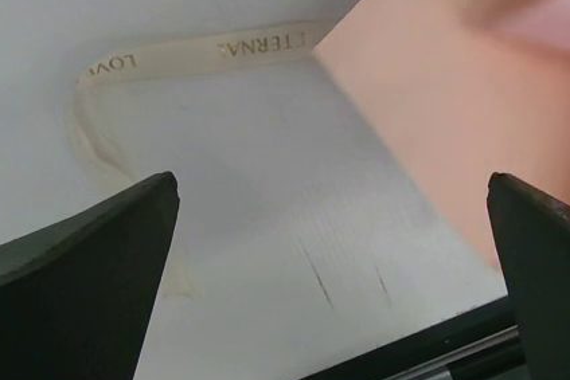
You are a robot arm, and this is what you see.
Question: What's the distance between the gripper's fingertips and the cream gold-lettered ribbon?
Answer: 8.5 in.

